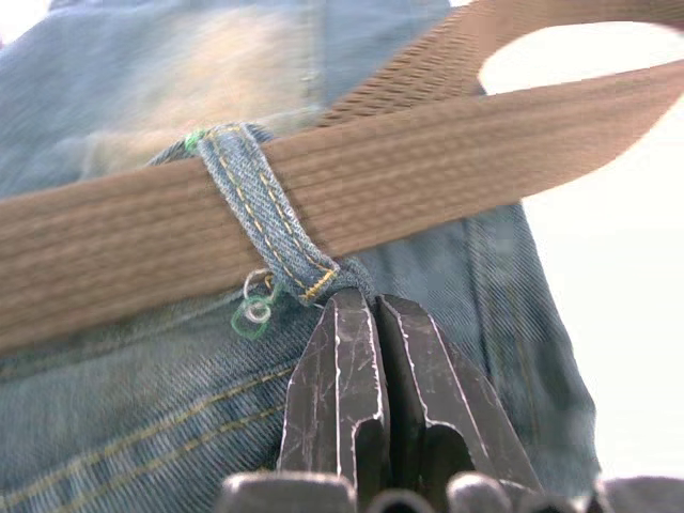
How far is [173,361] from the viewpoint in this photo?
0.318 ft

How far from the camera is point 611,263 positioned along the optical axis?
4.49 inches

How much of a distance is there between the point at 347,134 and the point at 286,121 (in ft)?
0.163

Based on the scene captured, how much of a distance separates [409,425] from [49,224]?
0.089 m

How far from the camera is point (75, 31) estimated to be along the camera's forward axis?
0.717 ft

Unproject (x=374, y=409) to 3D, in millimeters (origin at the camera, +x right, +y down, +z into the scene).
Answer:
(5, 22, 59)

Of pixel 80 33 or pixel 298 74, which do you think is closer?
pixel 298 74

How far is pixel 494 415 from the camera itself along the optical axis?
6.1cm

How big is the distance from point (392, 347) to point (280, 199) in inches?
1.81

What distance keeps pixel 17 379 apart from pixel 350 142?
0.318ft

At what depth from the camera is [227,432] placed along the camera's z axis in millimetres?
89

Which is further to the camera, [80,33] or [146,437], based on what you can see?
[80,33]

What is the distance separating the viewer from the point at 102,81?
0.193 meters

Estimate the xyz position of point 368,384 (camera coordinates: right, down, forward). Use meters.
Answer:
(0.004, 0.019, 0.063)

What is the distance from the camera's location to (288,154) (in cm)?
10.5

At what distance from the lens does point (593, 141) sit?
4.92 inches

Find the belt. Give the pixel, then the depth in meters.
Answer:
(426, 171), 0.113 meters
